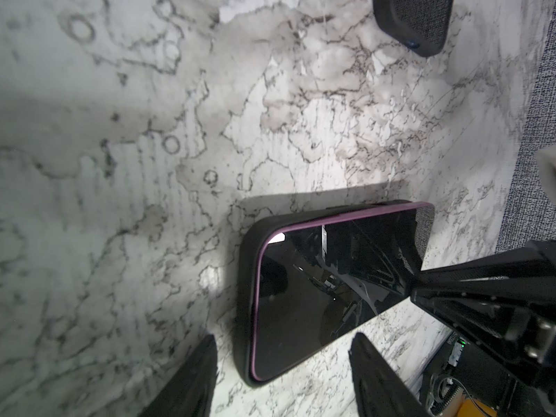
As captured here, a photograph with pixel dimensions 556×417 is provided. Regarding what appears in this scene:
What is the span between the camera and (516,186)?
50.7 cm

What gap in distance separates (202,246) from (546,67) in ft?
2.371

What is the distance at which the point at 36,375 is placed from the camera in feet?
0.209

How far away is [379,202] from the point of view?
0.518 feet

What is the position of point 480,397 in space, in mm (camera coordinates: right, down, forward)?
(285, 250, 317)

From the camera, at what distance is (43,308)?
62 millimetres

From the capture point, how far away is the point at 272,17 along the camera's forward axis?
88mm

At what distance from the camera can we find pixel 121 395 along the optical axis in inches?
3.07

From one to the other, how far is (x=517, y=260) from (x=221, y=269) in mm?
193

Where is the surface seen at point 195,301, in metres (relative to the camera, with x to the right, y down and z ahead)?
(-0.031, 0.033, 0.089)

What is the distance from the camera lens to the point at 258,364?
99 millimetres

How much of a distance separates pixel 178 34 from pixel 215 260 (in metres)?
0.071

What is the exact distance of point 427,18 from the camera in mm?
137

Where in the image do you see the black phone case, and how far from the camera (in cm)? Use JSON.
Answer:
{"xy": [245, 288], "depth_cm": 9.3}

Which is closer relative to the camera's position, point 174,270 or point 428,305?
point 174,270

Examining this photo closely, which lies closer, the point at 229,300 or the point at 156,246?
the point at 156,246

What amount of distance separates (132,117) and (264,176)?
1.92 inches
